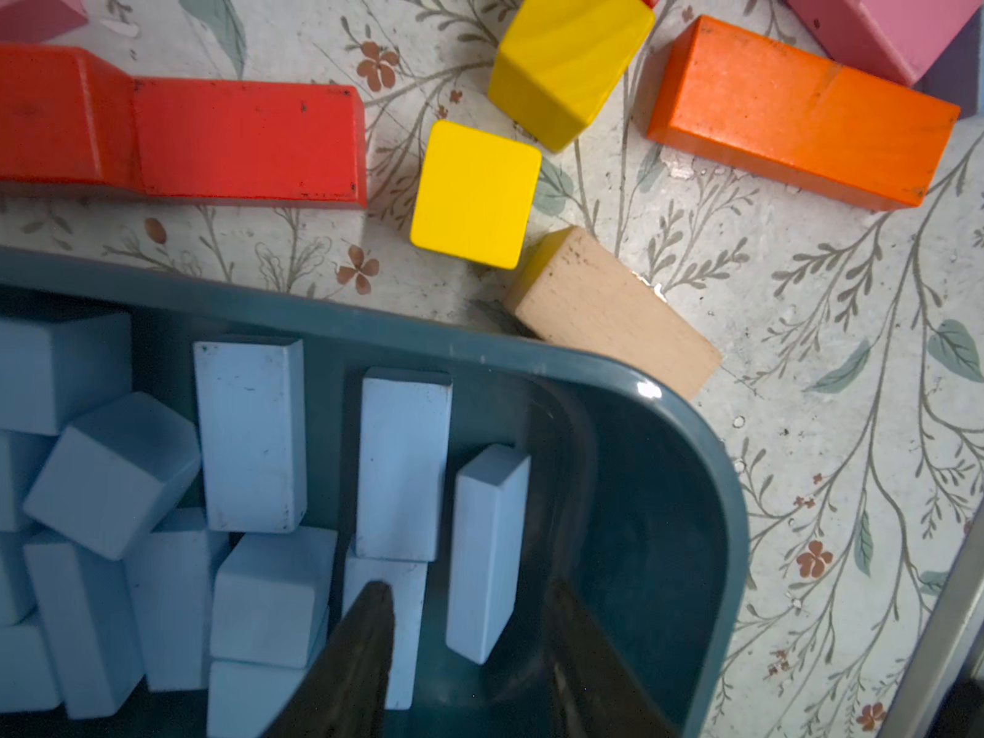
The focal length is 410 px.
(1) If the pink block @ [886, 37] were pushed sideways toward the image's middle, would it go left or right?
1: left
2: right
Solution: 1
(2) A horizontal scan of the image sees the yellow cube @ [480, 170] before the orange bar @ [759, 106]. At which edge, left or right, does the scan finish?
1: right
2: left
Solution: 1
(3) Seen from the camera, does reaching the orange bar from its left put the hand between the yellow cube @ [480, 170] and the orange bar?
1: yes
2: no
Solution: 1
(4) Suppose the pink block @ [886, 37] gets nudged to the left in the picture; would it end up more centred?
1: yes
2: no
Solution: 1
